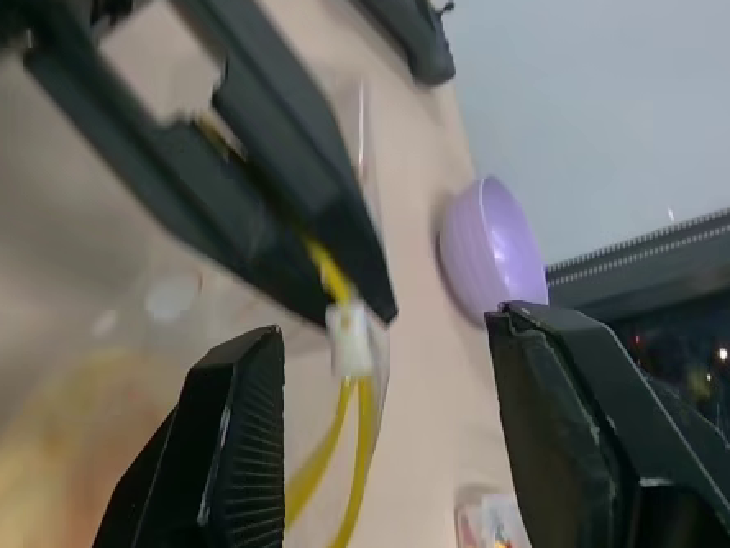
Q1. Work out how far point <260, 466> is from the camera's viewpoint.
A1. 81 mm.

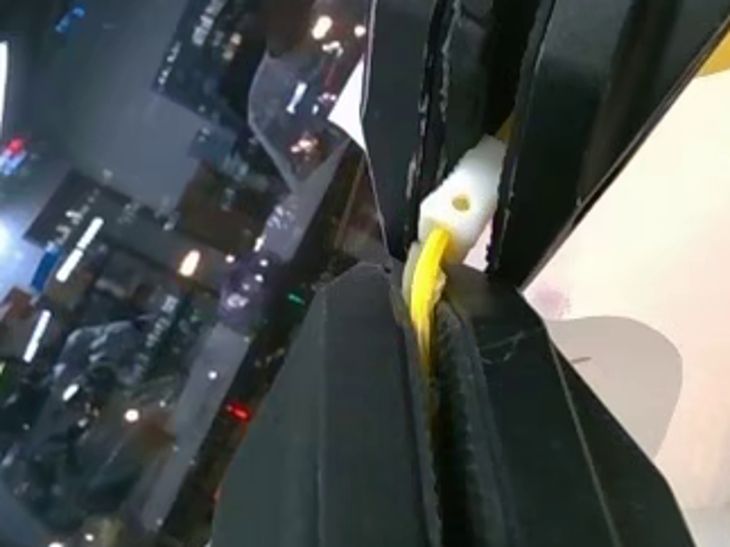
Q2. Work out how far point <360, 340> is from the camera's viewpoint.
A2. 75 mm.

